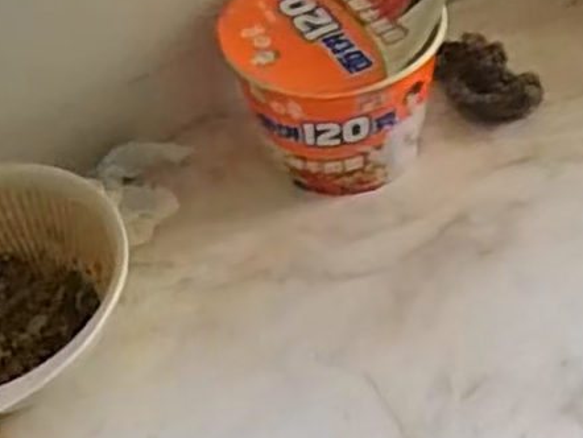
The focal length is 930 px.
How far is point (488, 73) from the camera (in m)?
0.68
